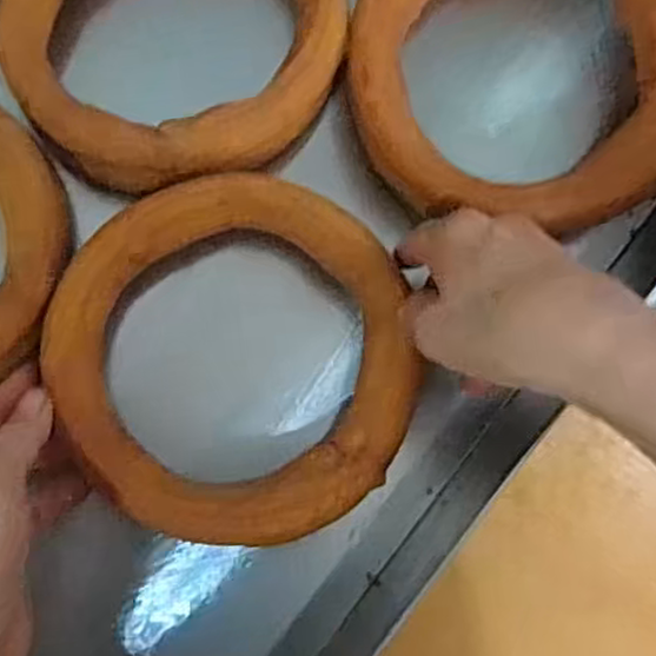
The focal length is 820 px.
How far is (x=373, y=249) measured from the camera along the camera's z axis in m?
0.413

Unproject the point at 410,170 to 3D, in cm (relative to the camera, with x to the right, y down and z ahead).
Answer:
(4.0, -8.1, 43.1)

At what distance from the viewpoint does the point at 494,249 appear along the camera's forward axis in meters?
0.331

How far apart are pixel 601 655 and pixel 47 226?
1.338ft

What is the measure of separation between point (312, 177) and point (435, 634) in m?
0.284

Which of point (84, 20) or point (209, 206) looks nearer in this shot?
point (209, 206)

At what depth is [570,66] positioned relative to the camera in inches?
20.68

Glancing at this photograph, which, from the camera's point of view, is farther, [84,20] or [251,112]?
[84,20]

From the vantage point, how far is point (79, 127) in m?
0.401

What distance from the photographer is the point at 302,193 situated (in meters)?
0.416

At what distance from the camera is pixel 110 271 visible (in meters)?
0.396

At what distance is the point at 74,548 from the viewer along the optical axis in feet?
1.424

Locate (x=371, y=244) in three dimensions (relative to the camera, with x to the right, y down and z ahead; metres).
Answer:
(0.020, -0.042, 0.414)

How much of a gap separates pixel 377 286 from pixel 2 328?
0.186 metres

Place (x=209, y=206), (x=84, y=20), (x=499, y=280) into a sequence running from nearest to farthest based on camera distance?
(x=499, y=280) → (x=209, y=206) → (x=84, y=20)

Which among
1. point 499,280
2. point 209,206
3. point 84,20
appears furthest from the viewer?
point 84,20

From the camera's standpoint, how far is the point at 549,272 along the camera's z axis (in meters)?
0.313

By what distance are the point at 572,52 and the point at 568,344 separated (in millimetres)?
287

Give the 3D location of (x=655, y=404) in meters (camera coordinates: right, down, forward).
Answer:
(0.104, 0.025, 0.286)

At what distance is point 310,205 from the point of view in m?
0.415

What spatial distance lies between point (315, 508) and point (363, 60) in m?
0.224

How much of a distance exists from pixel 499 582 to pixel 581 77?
1.017 ft
